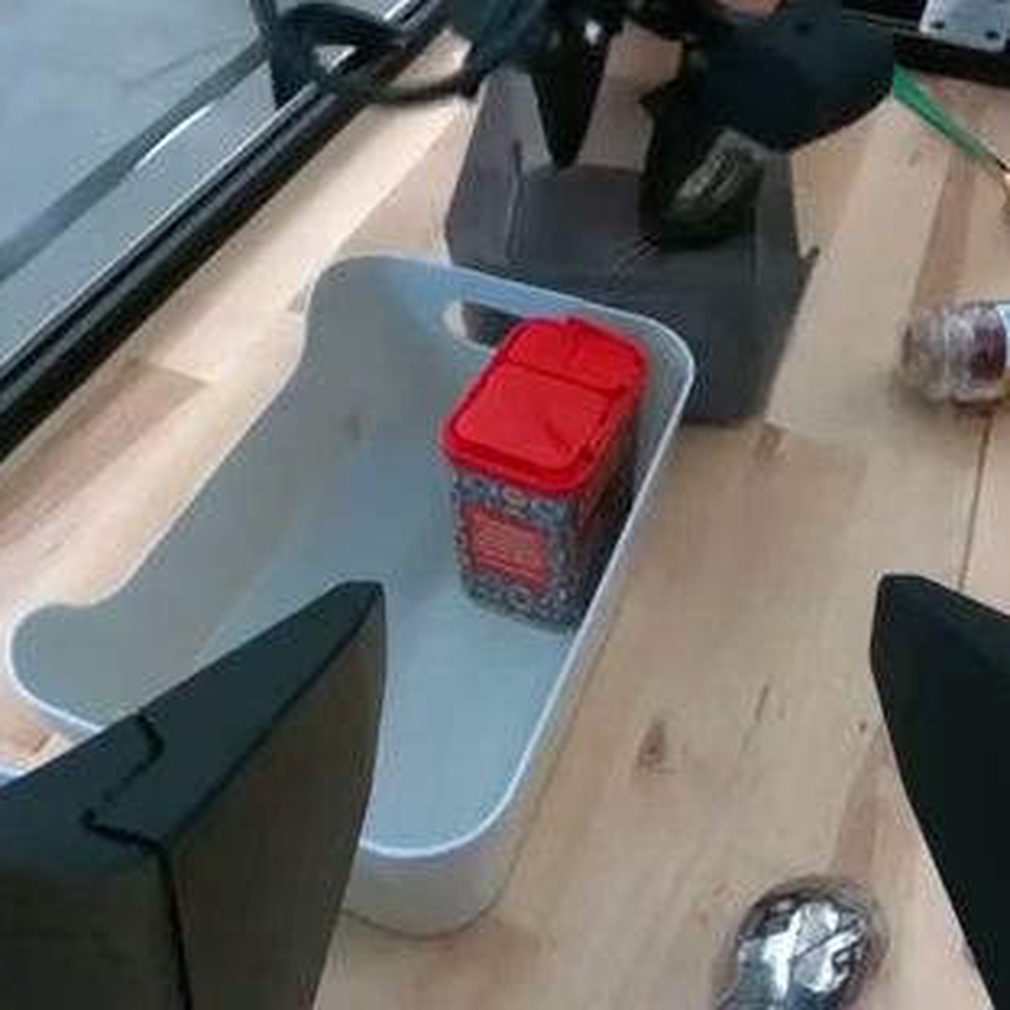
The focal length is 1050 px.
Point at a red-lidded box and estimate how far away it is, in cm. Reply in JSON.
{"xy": [542, 428], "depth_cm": 31.2}
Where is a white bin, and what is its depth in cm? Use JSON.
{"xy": [318, 509], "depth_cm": 39.7}
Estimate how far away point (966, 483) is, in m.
0.412
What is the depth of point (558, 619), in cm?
35.3
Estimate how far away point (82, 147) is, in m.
2.227
